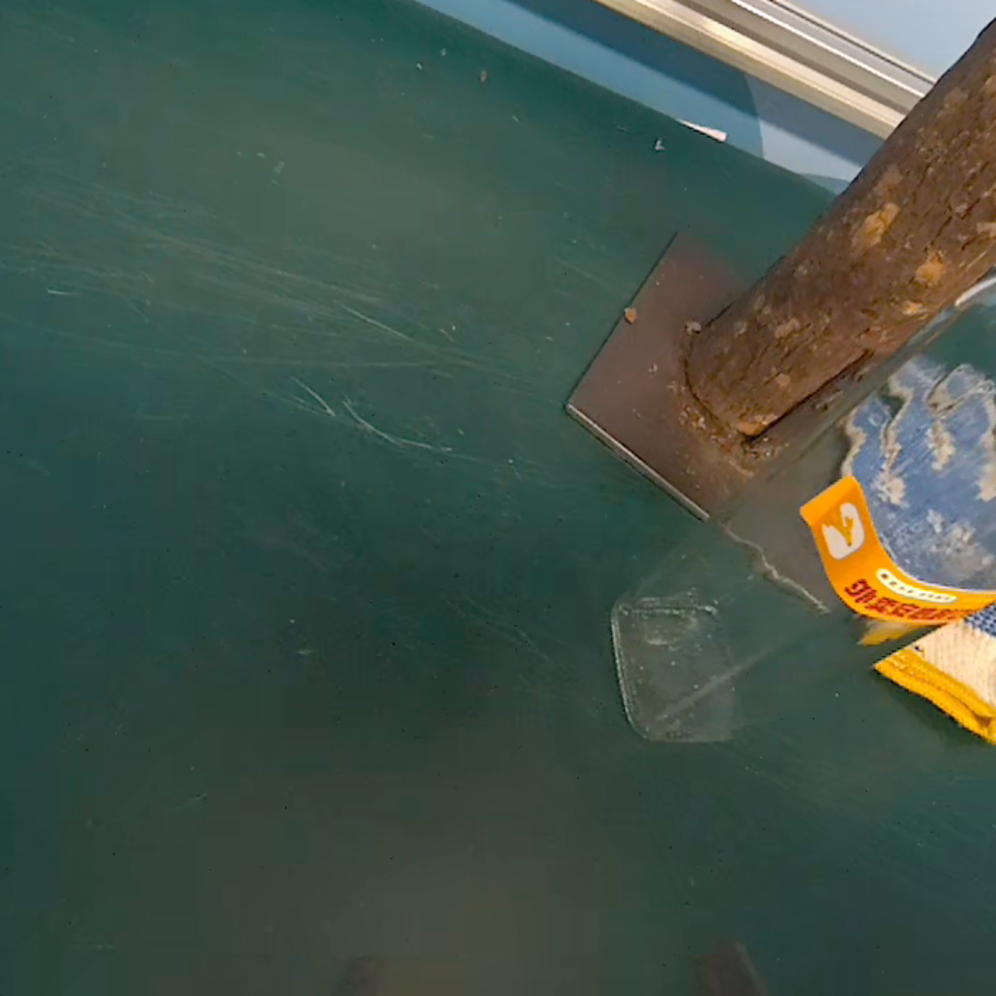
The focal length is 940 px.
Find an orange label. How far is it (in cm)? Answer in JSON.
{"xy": [887, 594], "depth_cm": 24.1}
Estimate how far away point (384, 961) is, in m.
0.266
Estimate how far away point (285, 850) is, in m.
0.268
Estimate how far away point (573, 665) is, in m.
0.336
